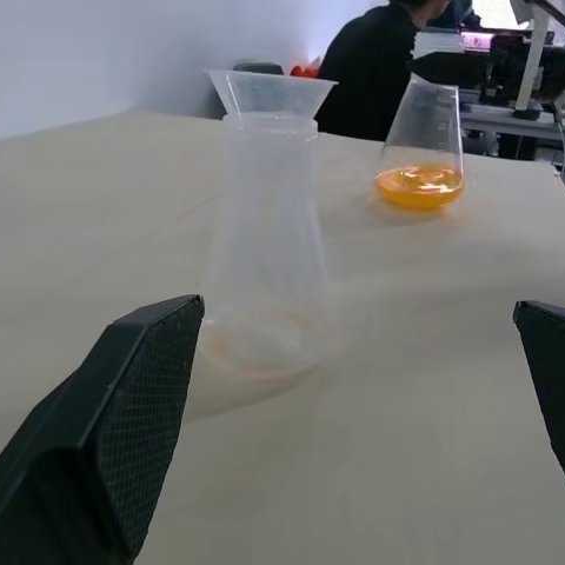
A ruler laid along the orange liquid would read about 3.2 inches.
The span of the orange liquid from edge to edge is 1.6 inches.
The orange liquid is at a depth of 17.8 inches.
